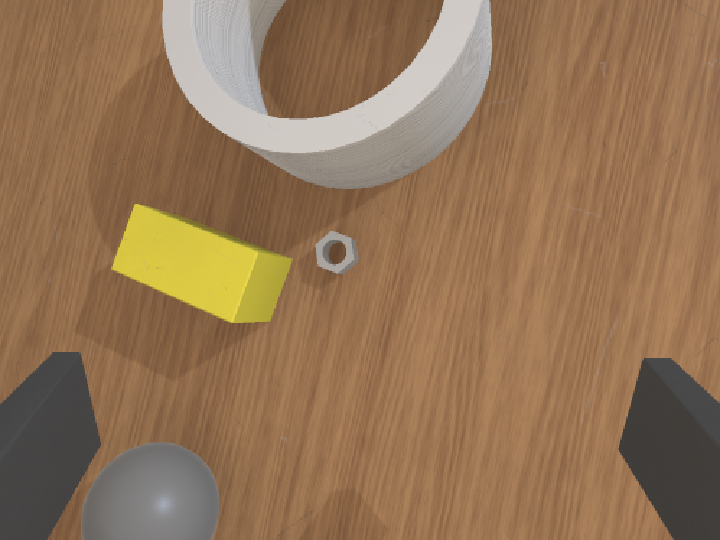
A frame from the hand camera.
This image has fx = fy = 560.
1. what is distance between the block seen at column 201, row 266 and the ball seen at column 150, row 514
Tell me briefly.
The distance is about 75 mm.
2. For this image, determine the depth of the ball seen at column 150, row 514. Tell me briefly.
164 mm, roughly.
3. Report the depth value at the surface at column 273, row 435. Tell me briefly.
The surface at column 273, row 435 sits about 197 mm away.
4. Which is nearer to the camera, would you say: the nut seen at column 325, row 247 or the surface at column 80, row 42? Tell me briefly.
It looks like the nut seen at column 325, row 247 is nearer.
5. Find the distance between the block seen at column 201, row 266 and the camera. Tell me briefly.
The camera is 175 mm from the block seen at column 201, row 266.
